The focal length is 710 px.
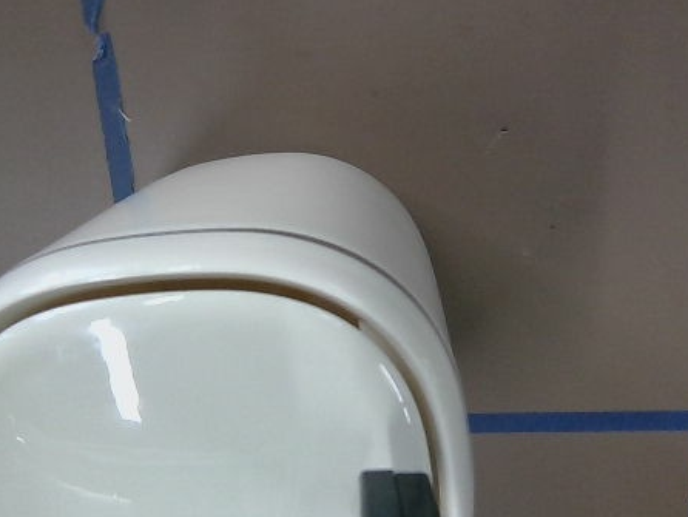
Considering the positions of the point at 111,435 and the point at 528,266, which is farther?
the point at 528,266

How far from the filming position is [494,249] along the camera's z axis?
0.938ft

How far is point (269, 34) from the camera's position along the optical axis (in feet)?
0.860

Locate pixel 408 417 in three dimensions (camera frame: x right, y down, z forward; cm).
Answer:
(1.4, 3.6, 16.0)

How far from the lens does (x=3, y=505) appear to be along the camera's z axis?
0.174 metres

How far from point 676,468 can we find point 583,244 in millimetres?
116

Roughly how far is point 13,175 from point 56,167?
19mm

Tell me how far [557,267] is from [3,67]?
0.752 feet

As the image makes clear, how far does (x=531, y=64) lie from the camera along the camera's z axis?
0.854 ft

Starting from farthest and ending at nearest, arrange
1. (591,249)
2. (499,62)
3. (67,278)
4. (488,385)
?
1. (488,385)
2. (591,249)
3. (499,62)
4. (67,278)

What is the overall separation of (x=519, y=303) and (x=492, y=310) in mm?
11

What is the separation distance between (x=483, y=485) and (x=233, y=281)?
220 mm

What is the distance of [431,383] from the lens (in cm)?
15.9

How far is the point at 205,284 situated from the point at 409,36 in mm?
149

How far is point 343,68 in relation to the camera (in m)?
0.265

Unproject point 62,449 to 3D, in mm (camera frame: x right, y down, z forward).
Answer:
(-66, 45, 167)

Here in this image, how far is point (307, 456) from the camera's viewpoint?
0.163 meters

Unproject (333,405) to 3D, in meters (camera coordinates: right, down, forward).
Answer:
(-0.002, 0.032, 0.158)

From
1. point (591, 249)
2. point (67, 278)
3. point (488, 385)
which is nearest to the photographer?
point (67, 278)

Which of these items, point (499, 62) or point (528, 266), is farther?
point (528, 266)

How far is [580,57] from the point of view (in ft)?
0.847

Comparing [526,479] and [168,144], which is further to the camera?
[526,479]

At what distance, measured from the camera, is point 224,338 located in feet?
0.500
